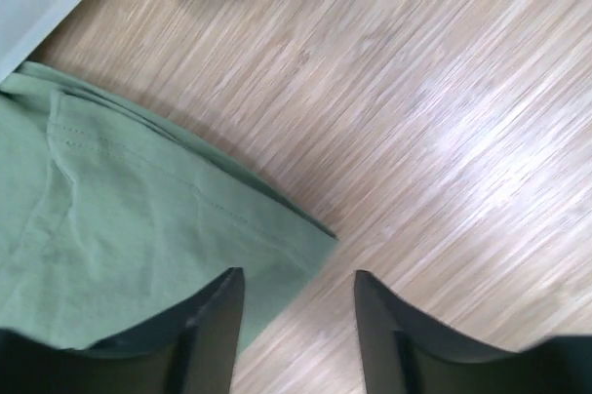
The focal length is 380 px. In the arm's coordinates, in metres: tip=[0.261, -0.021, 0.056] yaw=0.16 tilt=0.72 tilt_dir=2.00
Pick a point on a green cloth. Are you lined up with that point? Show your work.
Green cloth: pixel (119, 212)
Spot straight below the gripper: (319, 252)
Gap right in the image: about -0.112 m
Gap up in the image: about 0.017 m
Image right, in the arm's axes = (cos(yaw), sin(yaw)) = (cos(0.16), sin(0.16)) = (0.987, 0.159)
Image up, in the arm's axes = (-sin(yaw), cos(yaw)) = (-0.159, 0.987)
Move = gap right * image right + gap up * image up = -0.112 * (0.987, 0.159) + 0.017 * (-0.159, 0.987) = (-0.113, -0.001) m
New position = tip + move = (0.261, -0.021) + (-0.113, -0.001) = (0.148, -0.022) m
Distance to move = sqrt((-0.113)^2 + (-0.001)^2) = 0.113 m
Lined up (within 0.02 m)? 0.113 >= 0.02, so no
